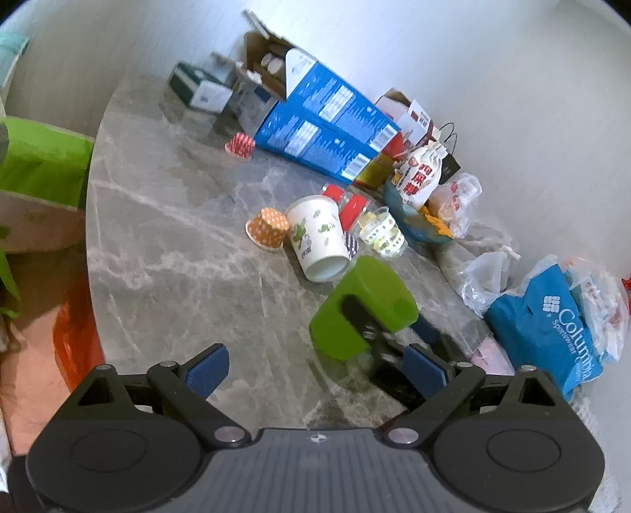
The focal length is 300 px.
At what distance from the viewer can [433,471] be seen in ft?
0.150

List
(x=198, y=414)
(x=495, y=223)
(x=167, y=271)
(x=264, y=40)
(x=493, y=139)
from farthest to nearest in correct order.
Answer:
(x=493, y=139), (x=495, y=223), (x=264, y=40), (x=167, y=271), (x=198, y=414)

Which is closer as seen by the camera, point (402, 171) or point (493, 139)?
point (402, 171)

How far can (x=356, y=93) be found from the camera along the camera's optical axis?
0.508 m

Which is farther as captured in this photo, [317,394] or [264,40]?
[264,40]

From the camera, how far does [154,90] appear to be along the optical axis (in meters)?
0.445

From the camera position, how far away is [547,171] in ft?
2.654

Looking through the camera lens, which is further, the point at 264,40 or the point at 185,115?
the point at 264,40

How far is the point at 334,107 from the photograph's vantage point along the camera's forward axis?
0.520 m

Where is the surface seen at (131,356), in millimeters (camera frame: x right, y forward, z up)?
(-118, 158, -49)

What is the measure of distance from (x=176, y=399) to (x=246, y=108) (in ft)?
2.051

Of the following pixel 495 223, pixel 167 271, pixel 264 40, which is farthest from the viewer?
pixel 495 223

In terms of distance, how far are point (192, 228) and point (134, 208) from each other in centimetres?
6.4

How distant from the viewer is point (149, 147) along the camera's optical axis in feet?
1.030

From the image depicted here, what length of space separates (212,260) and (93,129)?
60.4 cm

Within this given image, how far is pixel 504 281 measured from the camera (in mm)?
770

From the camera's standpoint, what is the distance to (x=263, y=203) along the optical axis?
0.392 metres

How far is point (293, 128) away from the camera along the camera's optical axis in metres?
0.529

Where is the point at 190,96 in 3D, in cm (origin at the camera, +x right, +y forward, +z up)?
(-24.9, 46.5, 36.7)

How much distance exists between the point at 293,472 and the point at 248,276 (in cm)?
24.2

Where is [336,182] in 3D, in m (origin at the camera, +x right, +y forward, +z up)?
(0.051, 0.682, 0.235)

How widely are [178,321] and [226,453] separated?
0.553ft

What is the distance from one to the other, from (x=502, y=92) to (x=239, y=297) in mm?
1363
